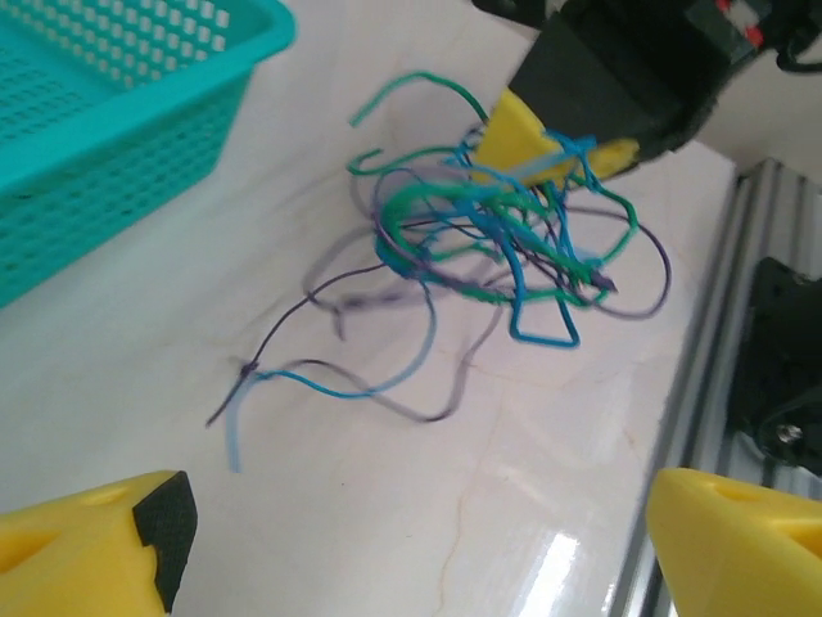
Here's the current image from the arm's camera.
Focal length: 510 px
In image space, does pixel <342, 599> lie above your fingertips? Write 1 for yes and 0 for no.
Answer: 0.
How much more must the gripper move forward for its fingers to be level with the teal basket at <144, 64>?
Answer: The teal basket at <144, 64>: 28.1cm.
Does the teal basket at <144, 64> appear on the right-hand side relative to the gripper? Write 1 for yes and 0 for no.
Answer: 0
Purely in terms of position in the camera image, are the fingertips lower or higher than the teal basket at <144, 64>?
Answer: In the camera image, the fingertips appear lower than the teal basket at <144, 64>.
